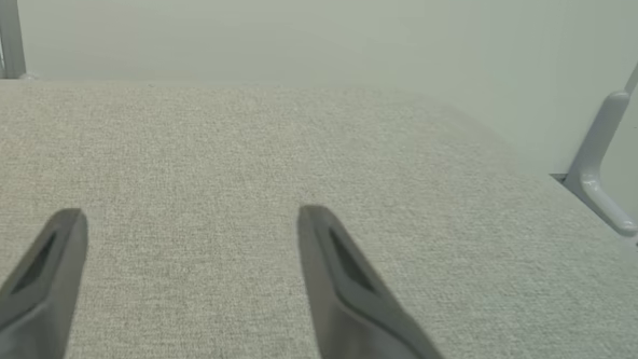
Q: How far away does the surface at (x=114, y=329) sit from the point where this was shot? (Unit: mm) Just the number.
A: 216
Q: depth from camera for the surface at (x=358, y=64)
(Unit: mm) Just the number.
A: 789
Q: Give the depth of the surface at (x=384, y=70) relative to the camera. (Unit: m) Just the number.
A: 0.811
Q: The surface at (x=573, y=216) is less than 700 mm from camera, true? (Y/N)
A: Y
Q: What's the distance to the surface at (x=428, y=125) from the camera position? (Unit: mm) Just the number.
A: 454
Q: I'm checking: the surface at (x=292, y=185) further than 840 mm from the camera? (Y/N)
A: N
